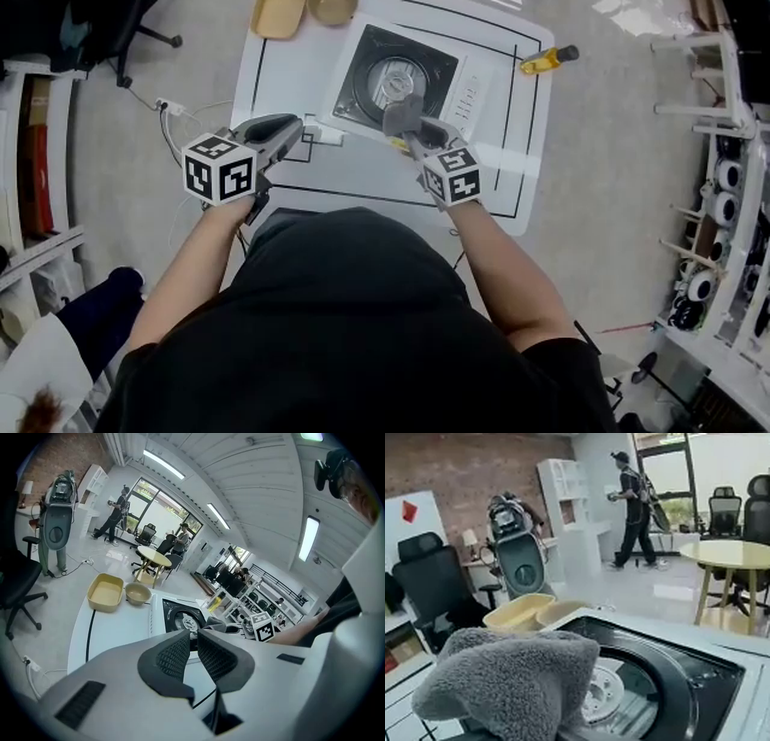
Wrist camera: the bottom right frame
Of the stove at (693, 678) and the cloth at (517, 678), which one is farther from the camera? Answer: That's the stove.
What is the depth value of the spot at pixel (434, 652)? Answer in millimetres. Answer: Somewhere near 1232 millimetres.
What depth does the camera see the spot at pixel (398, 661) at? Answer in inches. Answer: It's 57.4 inches away.
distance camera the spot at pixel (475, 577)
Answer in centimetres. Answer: Depth: 244.5 centimetres.
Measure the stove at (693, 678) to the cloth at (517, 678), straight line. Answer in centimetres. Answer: approx 17.8 centimetres
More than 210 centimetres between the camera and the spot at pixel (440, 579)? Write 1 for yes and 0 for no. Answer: 0
